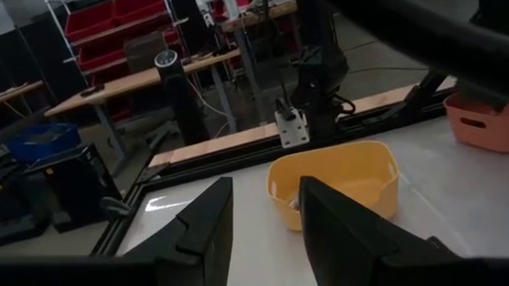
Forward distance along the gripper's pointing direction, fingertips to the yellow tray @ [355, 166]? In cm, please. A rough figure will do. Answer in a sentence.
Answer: Measured along the approach axis, the fingertips are short of the yellow tray @ [355, 166] by 30cm.
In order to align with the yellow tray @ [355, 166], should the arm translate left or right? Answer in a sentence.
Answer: With respect to the fingers, the yellow tray @ [355, 166] is located on the right.
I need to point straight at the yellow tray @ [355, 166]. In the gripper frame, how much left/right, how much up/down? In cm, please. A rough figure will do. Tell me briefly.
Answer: It's 15cm to the right and 13cm down.
